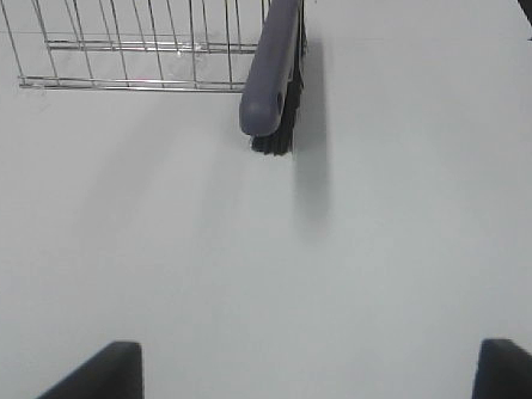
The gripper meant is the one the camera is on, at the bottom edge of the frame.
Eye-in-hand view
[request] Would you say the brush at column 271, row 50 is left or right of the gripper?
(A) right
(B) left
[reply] (B)
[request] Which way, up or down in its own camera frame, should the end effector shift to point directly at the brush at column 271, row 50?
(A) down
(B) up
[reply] (B)
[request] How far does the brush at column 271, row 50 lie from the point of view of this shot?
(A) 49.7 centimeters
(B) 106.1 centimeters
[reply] (A)
